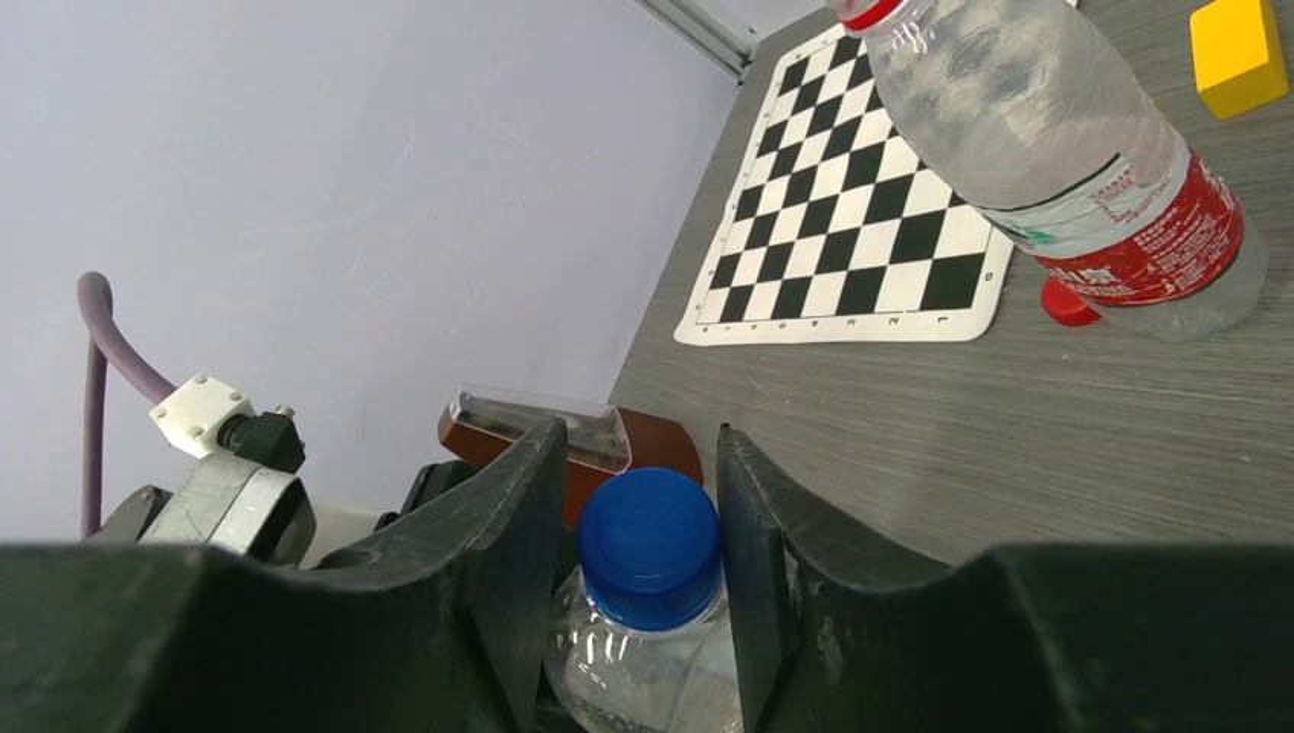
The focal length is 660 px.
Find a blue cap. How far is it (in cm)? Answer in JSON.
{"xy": [649, 545], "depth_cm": 12.9}
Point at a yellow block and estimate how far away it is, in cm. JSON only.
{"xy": [1242, 80], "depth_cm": 28.7}
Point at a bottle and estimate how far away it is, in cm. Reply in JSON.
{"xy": [1021, 110], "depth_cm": 20.0}
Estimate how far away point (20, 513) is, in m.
0.586
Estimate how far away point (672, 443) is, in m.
0.555
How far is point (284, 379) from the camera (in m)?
0.662
